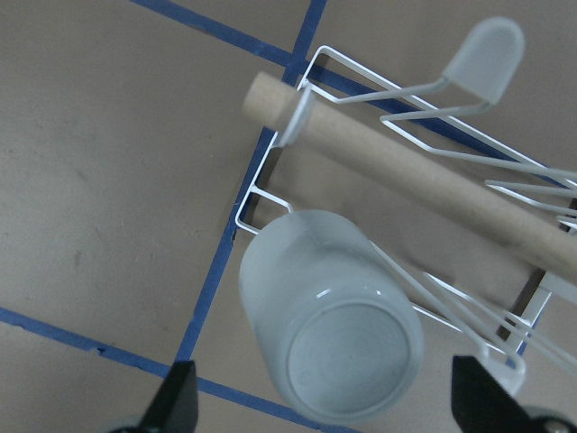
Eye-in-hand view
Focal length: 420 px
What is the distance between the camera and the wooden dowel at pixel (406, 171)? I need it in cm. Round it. 12 cm or so.
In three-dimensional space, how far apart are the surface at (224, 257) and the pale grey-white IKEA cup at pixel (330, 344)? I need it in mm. Around 166 mm, point to point.
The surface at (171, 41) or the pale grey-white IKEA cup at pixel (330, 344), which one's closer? The closer one is the pale grey-white IKEA cup at pixel (330, 344).
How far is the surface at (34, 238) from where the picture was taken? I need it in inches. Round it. That's 11 in.
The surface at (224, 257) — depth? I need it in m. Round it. 0.30 m.
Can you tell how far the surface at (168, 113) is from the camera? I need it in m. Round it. It's 0.28 m away.
